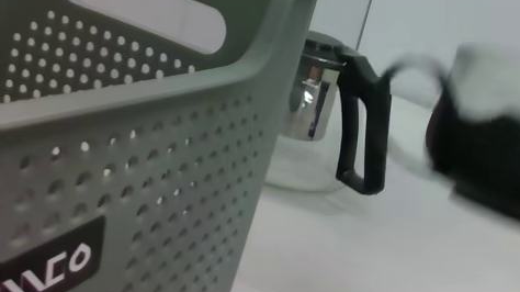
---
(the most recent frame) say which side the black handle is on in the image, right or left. Right.
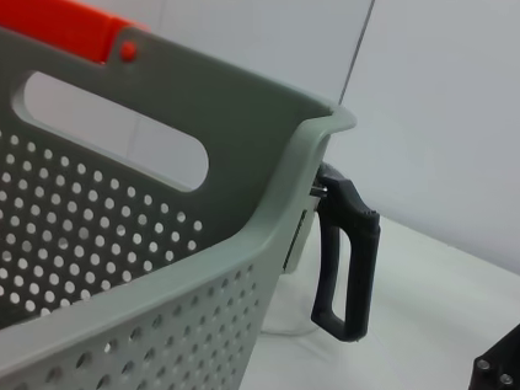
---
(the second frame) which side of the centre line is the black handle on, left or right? Right.
